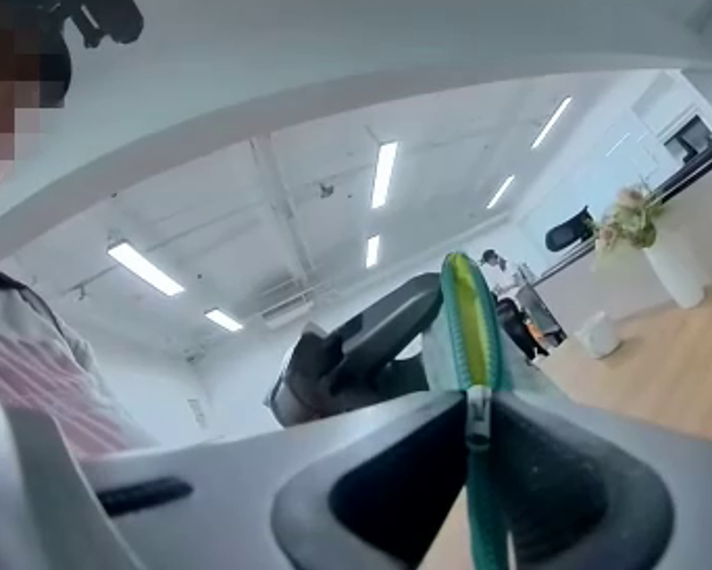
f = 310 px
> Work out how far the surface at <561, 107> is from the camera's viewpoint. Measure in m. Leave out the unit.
3.326
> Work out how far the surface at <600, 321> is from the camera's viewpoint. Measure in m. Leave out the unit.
0.597
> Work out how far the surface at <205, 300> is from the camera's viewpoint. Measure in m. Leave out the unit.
5.000
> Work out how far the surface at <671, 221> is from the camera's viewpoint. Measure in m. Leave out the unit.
0.436
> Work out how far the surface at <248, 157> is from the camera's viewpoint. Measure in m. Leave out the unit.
3.049
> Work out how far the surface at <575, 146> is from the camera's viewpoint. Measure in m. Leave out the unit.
4.023
